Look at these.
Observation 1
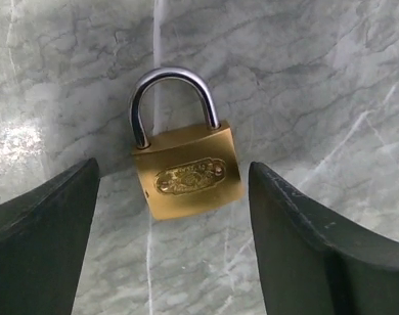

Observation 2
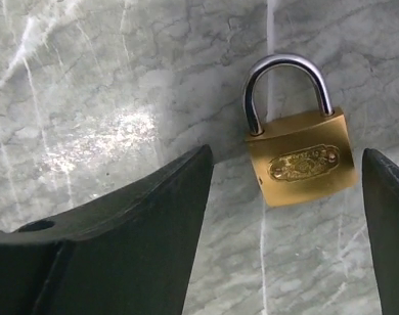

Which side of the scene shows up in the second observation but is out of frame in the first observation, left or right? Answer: Left
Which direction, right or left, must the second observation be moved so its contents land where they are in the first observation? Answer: Left
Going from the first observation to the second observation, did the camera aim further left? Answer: Yes
